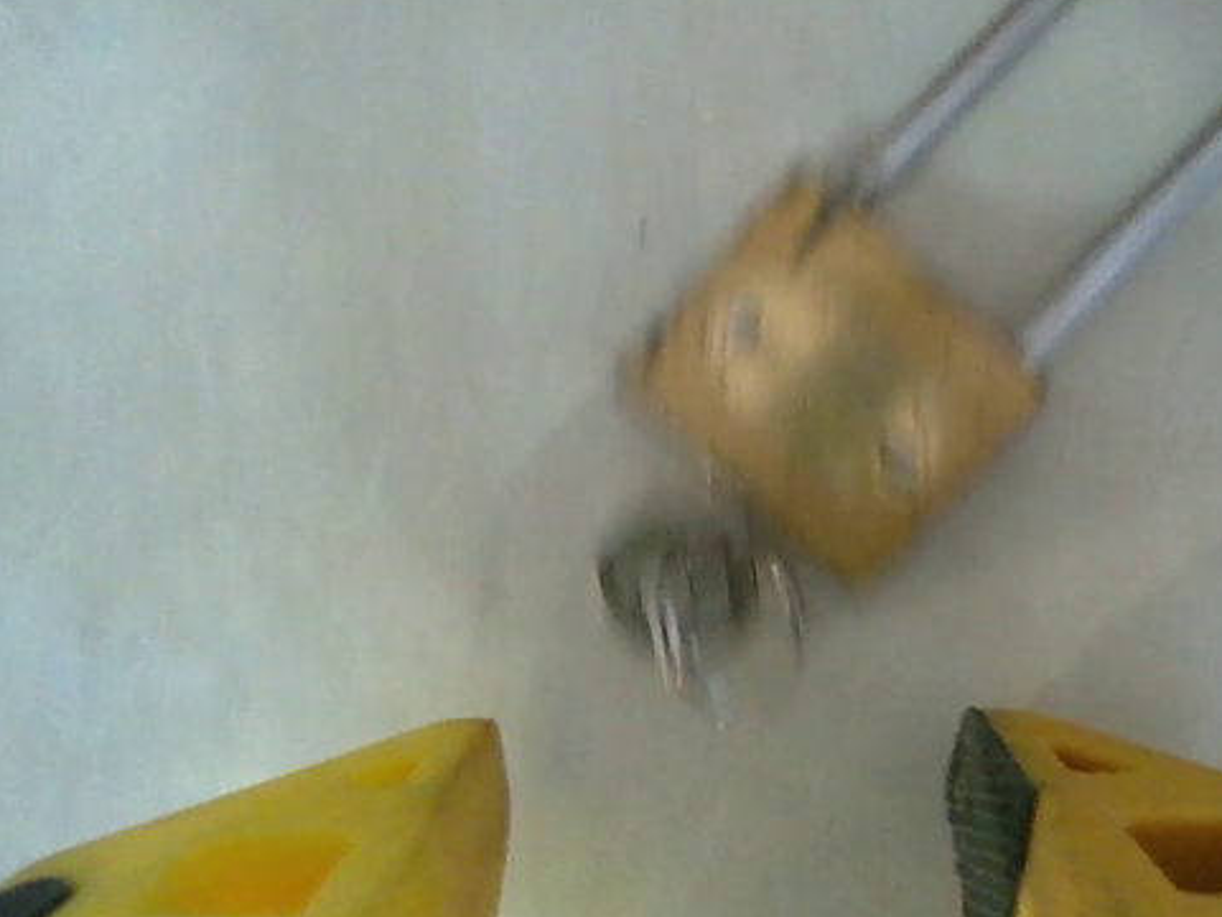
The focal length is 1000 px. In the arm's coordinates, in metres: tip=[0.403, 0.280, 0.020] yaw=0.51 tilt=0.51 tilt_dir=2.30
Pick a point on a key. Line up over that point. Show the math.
Key: at (698, 597)
Where the gripper would land: (738, 754)
Gap right in the picture ≈ -0.003 m
Gap up in the picture ≈ 0.015 m
Picture right, in the arm's axes = (cos(yaw), sin(yaw)) = (cos(0.51), sin(0.51)) = (0.873, 0.488)
Picture up, in the arm's axes = (-sin(yaw), cos(yaw)) = (-0.488, 0.873)
Move = gap right × picture right + gap up × picture up = -0.003 × (0.873, 0.488) + 0.015 × (-0.488, 0.873) = (-0.010, 0.012) m
New position = tip + move = (0.403, 0.280) + (-0.010, 0.012) = (0.393, 0.292) m
Length of the move = √((-0.010)² + 0.012²) = 0.016 m
Lined up before moving (within 0.02 m)? 0.016 < 0.02, so yes
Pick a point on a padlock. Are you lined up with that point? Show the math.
Padlock: at (836, 396)
Where the gripper would land: (738, 754)
Gap right in the picture ≈ 0.010 m
Gap up in the picture ≈ 0.034 m
Picture right, in the arm's axes = (cos(yaw), sin(yaw)) = (cos(0.51), sin(0.51)) = (0.873, 0.488)
Picture up, in the arm's axes = (-sin(yaw), cos(yaw)) = (-0.488, 0.873)
Move = gap right × picture right + gap up × picture up = 0.010 × (0.873, 0.488) + 0.034 × (-0.488, 0.873) = (-0.008, 0.035) m
New position = tip + move = (0.403, 0.280) + (-0.008, 0.035) = (0.395, 0.315) m
Length of the move = √((-0.008)² + 0.035²) = 0.036 m
Lined up (within 0.02 m)? 0.036 ≥ 0.02, so no
